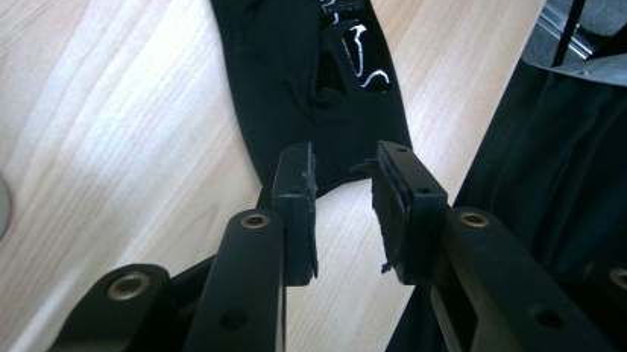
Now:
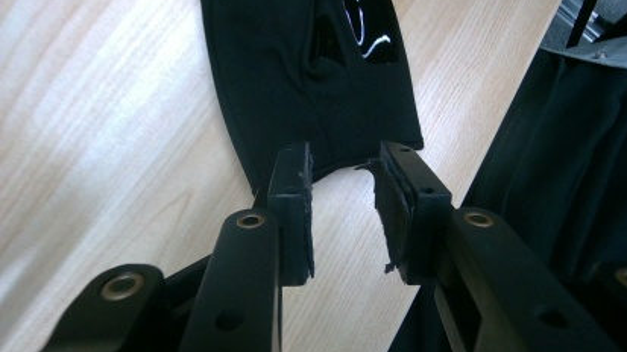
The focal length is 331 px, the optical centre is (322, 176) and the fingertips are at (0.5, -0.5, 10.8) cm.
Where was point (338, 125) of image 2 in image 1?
[342, 145]
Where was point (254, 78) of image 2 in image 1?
[269, 106]
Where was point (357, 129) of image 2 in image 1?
[358, 149]
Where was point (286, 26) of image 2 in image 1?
[295, 61]
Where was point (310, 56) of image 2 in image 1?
[316, 88]
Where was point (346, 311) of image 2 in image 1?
[351, 311]
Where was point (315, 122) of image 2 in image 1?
[322, 143]
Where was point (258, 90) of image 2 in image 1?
[273, 117]
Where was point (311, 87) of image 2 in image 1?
[319, 114]
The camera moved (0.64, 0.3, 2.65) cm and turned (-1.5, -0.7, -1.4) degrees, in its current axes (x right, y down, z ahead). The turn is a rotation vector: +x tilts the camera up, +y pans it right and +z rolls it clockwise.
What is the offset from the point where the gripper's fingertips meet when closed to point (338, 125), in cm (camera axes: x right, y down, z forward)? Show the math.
Match in image 1: (342, 145)
Lens distortion: small
Without the rotation = (342, 145) rotated by (1.5, 0.7, 1.4) degrees = (347, 137)
Shift in y = 137 − 125 = 12 px
Pixels from centre = 137 − 176 = -39 px
Depth = (focal length × move down − pixels from centre × move ahead) / shift = (331 × 0.3 − (-39) × 2.65) / 12 = (99.3 − (-103.35)) / 12 = 202.65 / 12 = 16.9 cm
Right of the camera = (x − centre x) × depth / focal length = (338 − 322) × 16.9 / 331 = 0.8 cm
Down from the camera = (y − centre y) × depth / focal length = (125 − 176) × 16.9 / 331 = -2.6 cm
Offset = (right, down, depth) − fingertips = (0.8, -2.6, 16.9) − (0.5, -0.5, 10.8) = (0.3, -2.1, 6.1) cm
Would the fingertips close on that exact spot? no
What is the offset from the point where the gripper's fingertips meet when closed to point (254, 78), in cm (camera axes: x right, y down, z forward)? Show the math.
Match in image 1: (269, 106)
Lens distortion: small
Without the rotation = (269, 106) rotated by (1.5, 0.7, 1.4) degrees = (275, 96)
Shift in x = 275 − 254 = 21 px
Pixels from centre = 275 − 322 = -47 px
Depth = (focal length × move right − pixels from centre × move ahead) / shift = (331 × 0.64 − (-47) × 2.65) / 21 = (211.84 − (-124.55)) / 21 = 336.39 / 21 = 16.0 cm
Right of the camera = (x − centre x) × depth / focal length = (254 − 322) × 16.0 / 331 = -3.3 cm
Down from the camera = (y − centre y) × depth / focal length = (78 − 176) × 16.0 / 331 = -4.7 cm
Offset = (right, down, depth) − fingertips = (-3.3, -4.7, 16.0) − (0.5, -0.5, 10.8) = (-3.8, -4.2, 5.2) cm
Would the fingertips close on that exact spot? no
